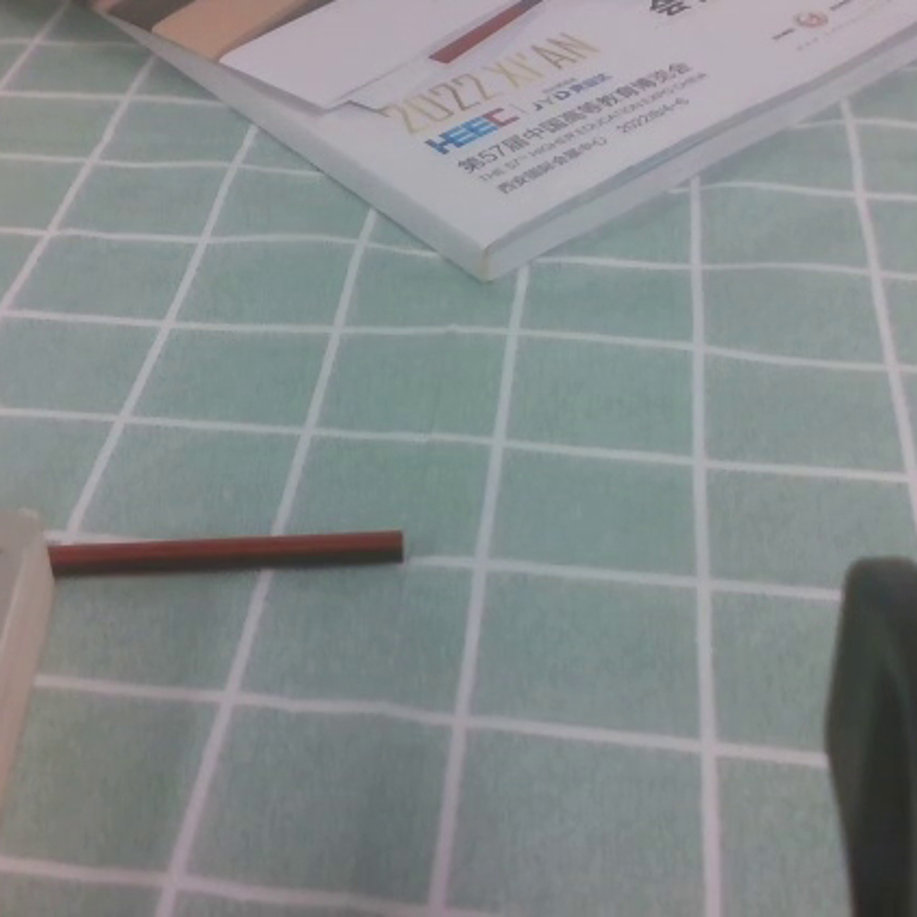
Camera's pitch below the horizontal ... 44°
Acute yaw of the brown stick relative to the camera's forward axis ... 89°
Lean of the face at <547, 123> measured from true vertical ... 89°
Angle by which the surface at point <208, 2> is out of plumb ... 88°
